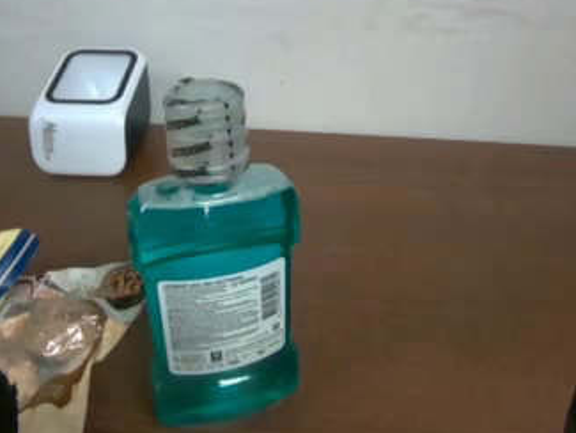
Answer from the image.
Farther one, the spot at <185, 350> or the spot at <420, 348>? The spot at <420, 348>
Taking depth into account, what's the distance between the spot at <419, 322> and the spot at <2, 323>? 9.7 inches
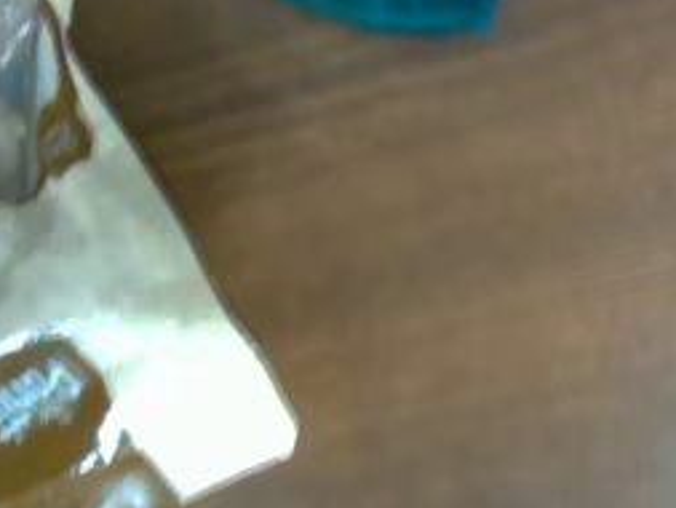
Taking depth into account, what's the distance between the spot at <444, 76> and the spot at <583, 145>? 1.9 inches
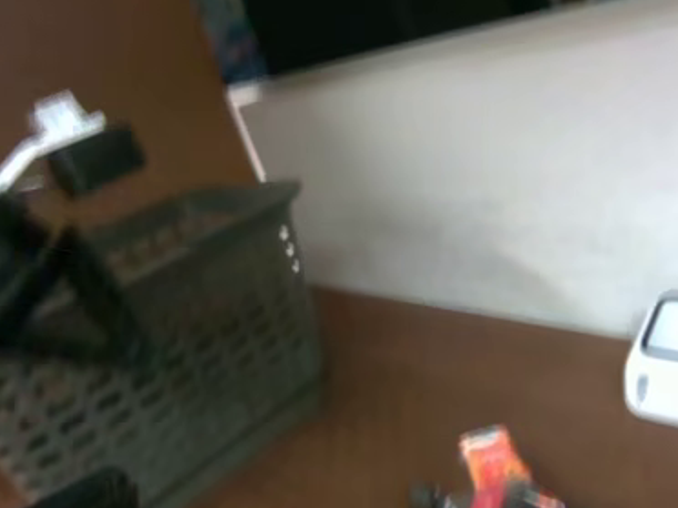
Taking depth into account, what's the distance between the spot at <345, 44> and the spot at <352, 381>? 19.1 inches
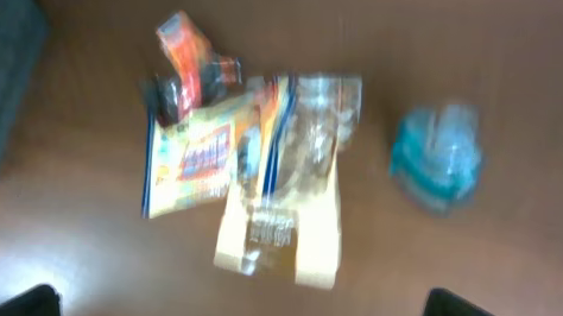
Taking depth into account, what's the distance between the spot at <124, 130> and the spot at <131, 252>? 7.1 inches
